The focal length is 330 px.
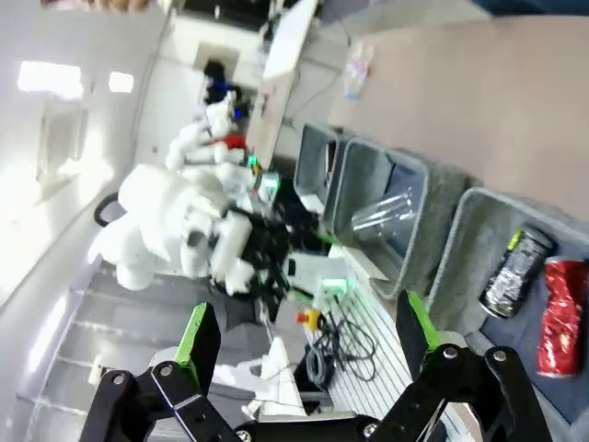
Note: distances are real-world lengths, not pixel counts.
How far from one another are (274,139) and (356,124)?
46.14 inches

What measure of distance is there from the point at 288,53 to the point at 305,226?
1.356m

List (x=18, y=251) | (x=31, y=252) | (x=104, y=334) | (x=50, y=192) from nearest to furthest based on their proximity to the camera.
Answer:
(x=18, y=251) → (x=31, y=252) → (x=50, y=192) → (x=104, y=334)

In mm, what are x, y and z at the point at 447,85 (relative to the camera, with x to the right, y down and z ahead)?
(293, -274, 557)

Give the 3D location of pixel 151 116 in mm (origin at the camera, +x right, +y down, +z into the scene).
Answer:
(-2479, -1930, 5221)

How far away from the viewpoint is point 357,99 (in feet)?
3.056

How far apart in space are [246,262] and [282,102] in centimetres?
176.5

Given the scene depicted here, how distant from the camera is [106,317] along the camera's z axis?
3425mm

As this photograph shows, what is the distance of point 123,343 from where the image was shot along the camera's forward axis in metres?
3.246

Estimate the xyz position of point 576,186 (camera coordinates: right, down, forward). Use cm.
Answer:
(34.2, -5.1, 30.2)

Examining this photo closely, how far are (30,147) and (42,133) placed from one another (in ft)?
0.734

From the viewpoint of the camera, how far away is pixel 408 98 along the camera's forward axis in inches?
27.01

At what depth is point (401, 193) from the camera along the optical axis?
0.646 m

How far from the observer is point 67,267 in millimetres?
3219

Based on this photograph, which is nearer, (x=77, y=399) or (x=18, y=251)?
(x=18, y=251)

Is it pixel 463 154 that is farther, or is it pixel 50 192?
pixel 50 192

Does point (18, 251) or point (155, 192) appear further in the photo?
point (18, 251)

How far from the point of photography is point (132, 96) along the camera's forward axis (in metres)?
4.514

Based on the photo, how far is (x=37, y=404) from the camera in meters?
2.136

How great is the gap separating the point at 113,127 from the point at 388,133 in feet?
14.575

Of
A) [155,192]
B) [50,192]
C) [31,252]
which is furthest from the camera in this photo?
[50,192]

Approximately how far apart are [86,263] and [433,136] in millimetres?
4488

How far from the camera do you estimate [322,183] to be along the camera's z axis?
1069 millimetres
